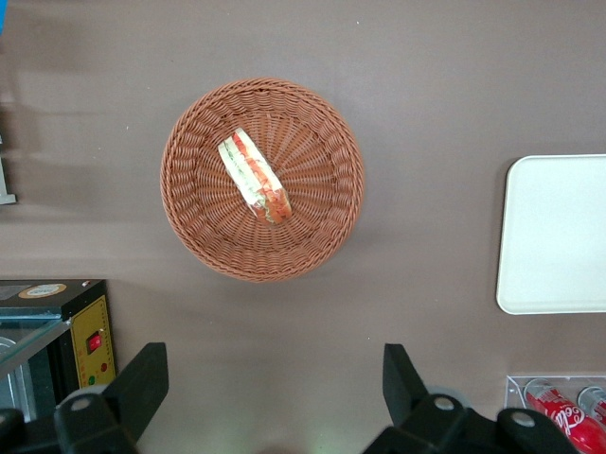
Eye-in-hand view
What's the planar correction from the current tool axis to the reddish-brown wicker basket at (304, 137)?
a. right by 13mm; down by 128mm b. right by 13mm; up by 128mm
b. right by 13mm; up by 128mm
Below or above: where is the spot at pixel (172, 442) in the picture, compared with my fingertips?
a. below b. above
a. below
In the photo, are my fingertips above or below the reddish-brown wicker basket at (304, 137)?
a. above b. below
b. below
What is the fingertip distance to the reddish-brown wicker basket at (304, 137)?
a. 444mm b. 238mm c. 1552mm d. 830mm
a. 444mm
